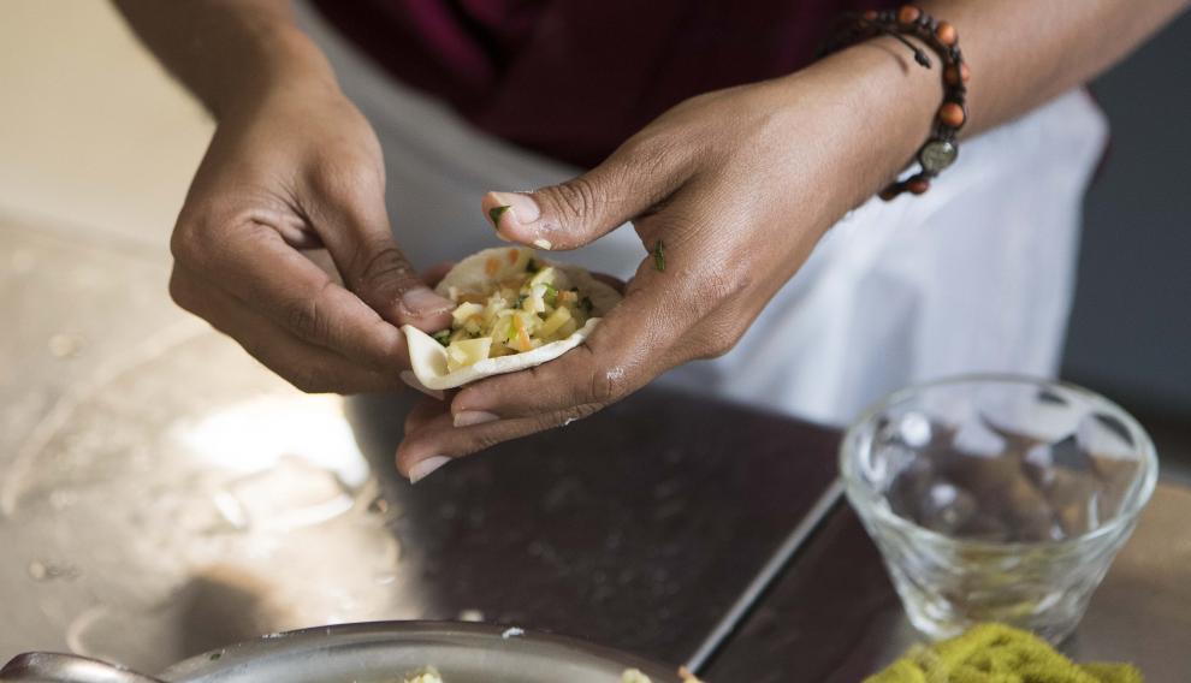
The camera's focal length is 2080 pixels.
In this image, the depth of the bowl rim at (976, 544) is roughly 0.629 m.
In this image, the depth of the dumpling wrapper is roughly 0.588 m.
In this image, the depth of the beaded bracelet at (953, 82) is roughly 0.682 m.
